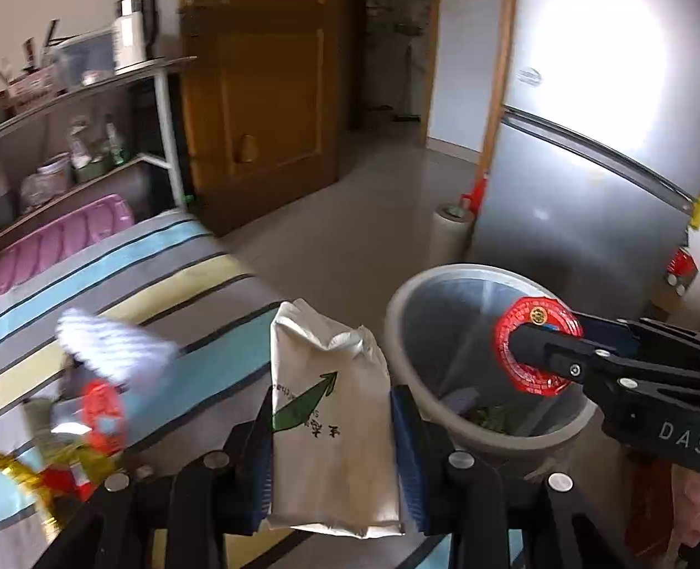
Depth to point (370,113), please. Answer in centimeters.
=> 288.3 cm.
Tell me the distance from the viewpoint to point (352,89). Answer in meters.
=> 2.607 m.
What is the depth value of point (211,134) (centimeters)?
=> 106.2 cm.
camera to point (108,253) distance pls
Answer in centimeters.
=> 32.5 cm.
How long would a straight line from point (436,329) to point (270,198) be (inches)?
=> 46.3 in.
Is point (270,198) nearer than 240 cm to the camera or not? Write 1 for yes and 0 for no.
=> 1
